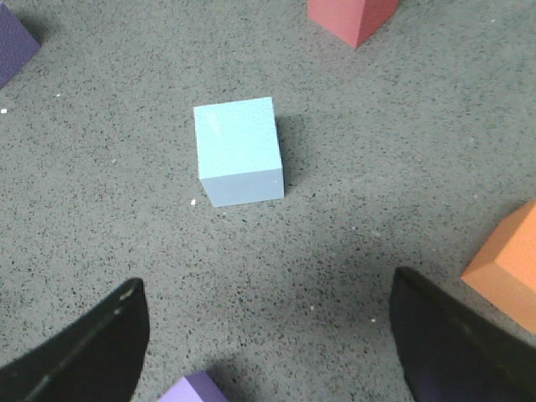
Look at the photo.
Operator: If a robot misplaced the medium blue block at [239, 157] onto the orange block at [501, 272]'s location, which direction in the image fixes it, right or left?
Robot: left
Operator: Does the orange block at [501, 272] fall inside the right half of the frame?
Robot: yes
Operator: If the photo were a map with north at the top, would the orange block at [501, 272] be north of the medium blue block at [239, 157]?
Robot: no
